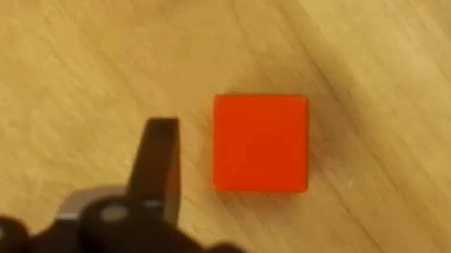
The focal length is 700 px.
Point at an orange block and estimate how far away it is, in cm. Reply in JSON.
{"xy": [258, 119], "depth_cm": 23.8}
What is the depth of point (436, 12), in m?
0.26
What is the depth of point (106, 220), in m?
0.11
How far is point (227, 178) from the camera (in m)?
0.24
